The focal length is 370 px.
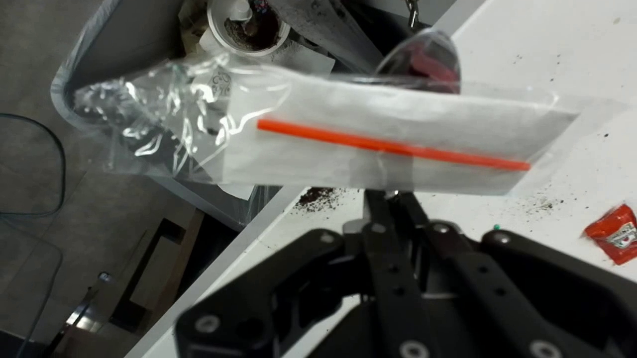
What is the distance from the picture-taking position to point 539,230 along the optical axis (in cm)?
30.9

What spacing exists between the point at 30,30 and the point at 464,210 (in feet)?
3.881

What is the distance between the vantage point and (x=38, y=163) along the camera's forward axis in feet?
3.736

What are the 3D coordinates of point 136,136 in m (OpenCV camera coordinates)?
(-0.064, -0.015, 0.126)

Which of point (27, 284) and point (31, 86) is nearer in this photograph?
point (31, 86)

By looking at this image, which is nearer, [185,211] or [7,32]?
[185,211]

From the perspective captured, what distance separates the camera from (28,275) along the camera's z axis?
1325mm

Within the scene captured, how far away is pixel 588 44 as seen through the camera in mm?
235

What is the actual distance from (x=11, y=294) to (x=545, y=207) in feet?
5.751

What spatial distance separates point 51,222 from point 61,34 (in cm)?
63.7

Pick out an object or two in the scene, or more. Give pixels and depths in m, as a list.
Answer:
- spoon (421, 61): 0.134 m

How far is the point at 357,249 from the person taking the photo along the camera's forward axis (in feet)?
0.402

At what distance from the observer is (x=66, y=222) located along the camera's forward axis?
124.5cm

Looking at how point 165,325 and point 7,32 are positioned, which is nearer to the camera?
point 165,325

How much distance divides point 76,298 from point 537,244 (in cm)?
164.3

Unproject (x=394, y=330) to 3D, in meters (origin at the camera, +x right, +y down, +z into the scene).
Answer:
(0.015, 0.030, 0.073)

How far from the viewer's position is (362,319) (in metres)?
0.087

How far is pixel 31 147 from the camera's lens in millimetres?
1112
